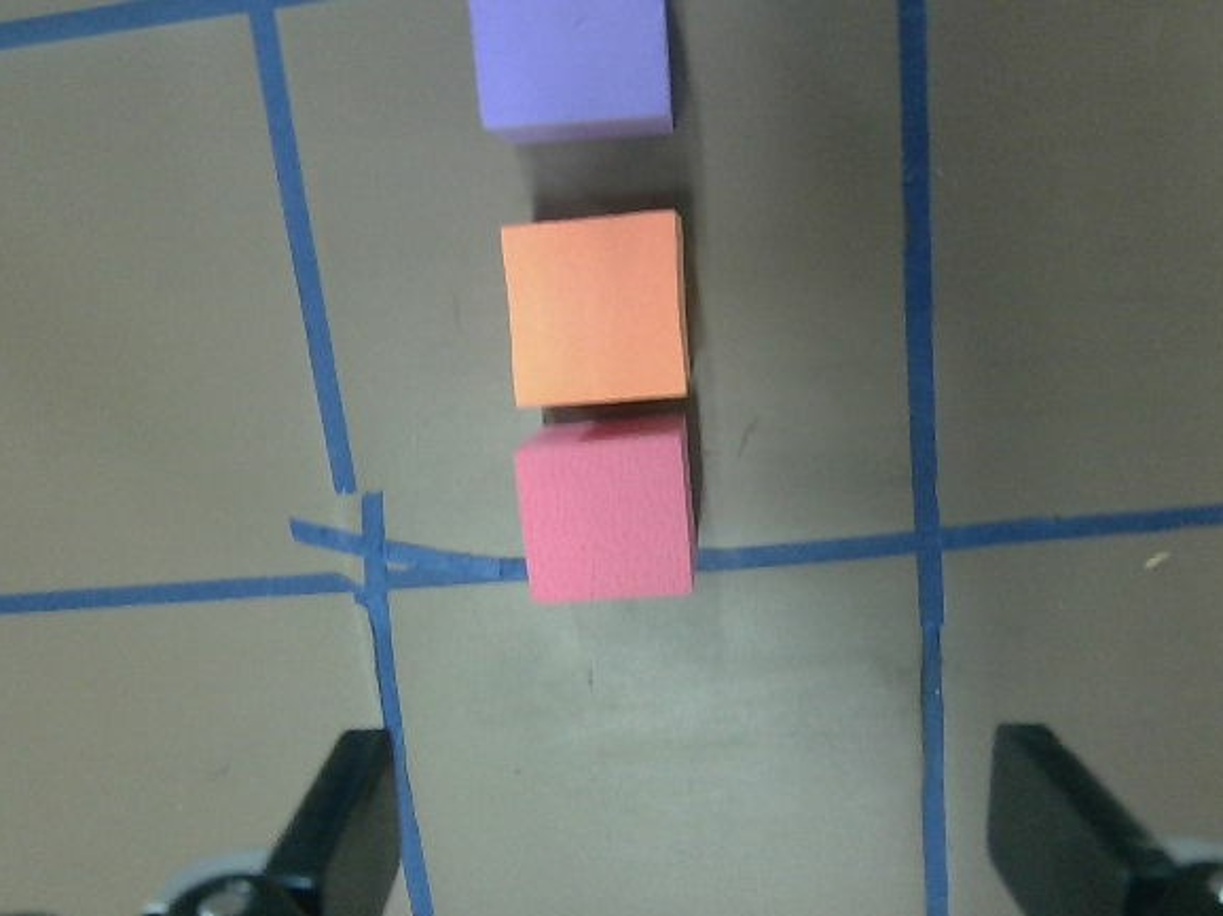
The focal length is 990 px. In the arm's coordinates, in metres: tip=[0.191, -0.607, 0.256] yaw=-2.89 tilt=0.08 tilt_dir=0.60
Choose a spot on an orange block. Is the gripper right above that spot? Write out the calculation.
Orange block: at (593, 284)
Where the gripper would land: (713, 457)
Offset right in the picture ~ -0.039 m
Offset up in the picture ~ 0.070 m
Picture right, in the arm's axes = (cos(yaw), sin(yaw)) = (cos(-2.89), sin(-2.89)) = (-0.969, -0.249)
Picture up, in the arm's axes = (-sin(yaw), cos(yaw)) = (0.249, -0.969)
Move = offset right * picture right + offset up * picture up = -0.039 * (-0.969, -0.249) + 0.070 * (0.249, -0.969) = (0.055, -0.058) m
Goal = tip + move = (0.191, -0.607) + (0.055, -0.058) = (0.246, -0.665) m
Distance to move = sqrt(0.055**2 + (-0.058)**2) = 0.080 m
Lined up (within 0.02 m)? 0.080 >= 0.02, so no
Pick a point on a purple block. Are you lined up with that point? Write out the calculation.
Purple block: at (570, 68)
Where the gripper would land: (713, 457)
Offset right in the picture ~ -0.044 m
Offset up in the picture ~ 0.135 m
Picture right, in the arm's axes = (cos(yaw), sin(yaw)) = (cos(-2.89), sin(-2.89)) = (-0.969, -0.249)
Picture up, in the arm's axes = (-sin(yaw), cos(yaw)) = (0.249, -0.969)
Move = offset right * picture right + offset up * picture up = -0.044 * (-0.969, -0.249) + 0.135 * (0.249, -0.969) = (0.076, -0.120) m
Goal = tip + move = (0.191, -0.607) + (0.076, -0.120) = (0.267, -0.727) m
Distance to move = sqrt(0.076**2 + (-0.120)**2) = 0.142 m
Lined up (within 0.02 m)? 0.142 >= 0.02, so no
